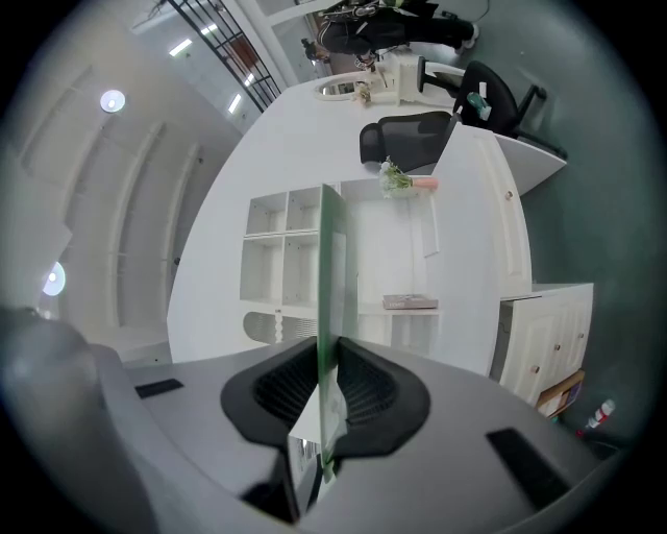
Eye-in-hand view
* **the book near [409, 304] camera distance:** 73.1 cm
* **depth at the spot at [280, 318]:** 81.2 cm
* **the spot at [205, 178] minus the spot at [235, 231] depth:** 211.6 cm
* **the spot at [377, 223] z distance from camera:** 100.1 cm
